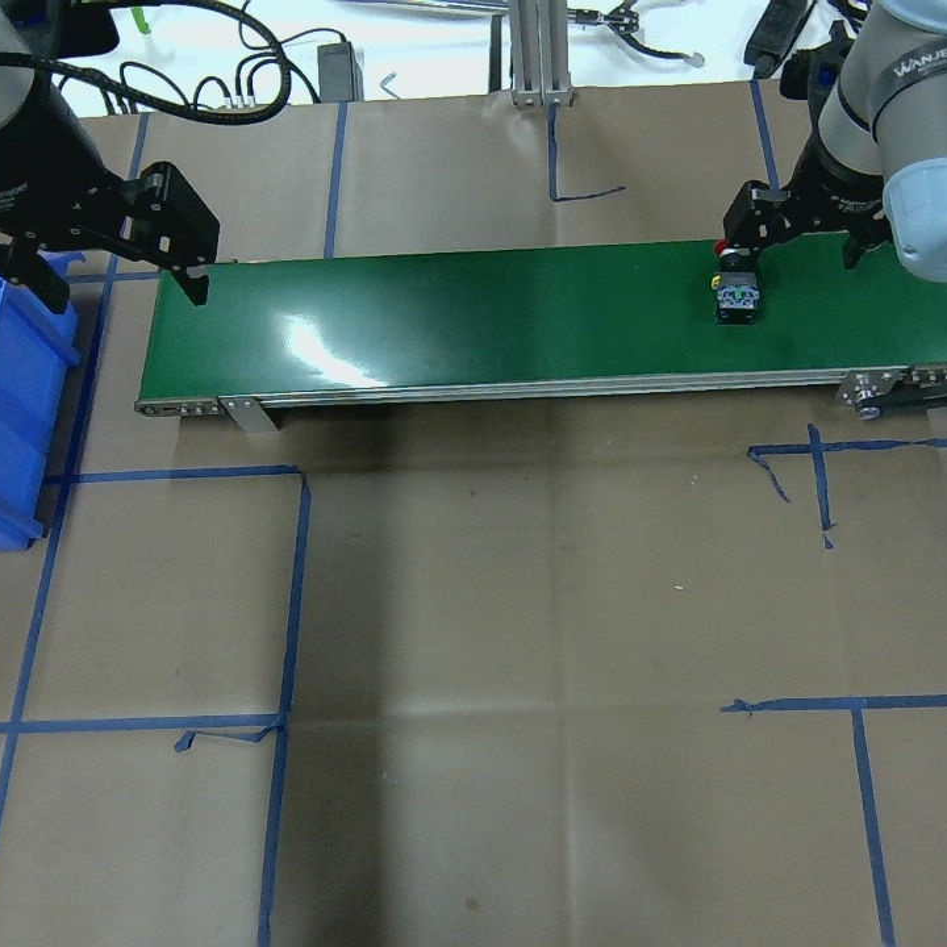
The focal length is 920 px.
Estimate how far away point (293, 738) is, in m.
0.791
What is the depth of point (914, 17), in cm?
51.9
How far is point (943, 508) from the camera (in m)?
0.840
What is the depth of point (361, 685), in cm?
80.3
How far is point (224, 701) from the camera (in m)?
0.803
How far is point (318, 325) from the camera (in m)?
0.881
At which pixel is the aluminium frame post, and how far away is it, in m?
(539, 48), 0.995 m
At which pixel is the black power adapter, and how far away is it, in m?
(341, 75), 1.210 m
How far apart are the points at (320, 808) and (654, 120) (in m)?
0.803
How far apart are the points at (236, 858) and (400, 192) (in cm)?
69.8
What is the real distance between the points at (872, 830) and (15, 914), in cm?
69.5
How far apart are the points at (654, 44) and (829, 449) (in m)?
0.651
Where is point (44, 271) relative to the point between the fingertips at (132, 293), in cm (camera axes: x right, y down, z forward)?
-4.5, -1.0, -2.1
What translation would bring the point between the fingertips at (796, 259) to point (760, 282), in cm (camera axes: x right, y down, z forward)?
-2.0, 1.0, 4.6
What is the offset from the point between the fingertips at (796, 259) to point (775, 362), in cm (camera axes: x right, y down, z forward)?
-1.4, 8.9, 2.0
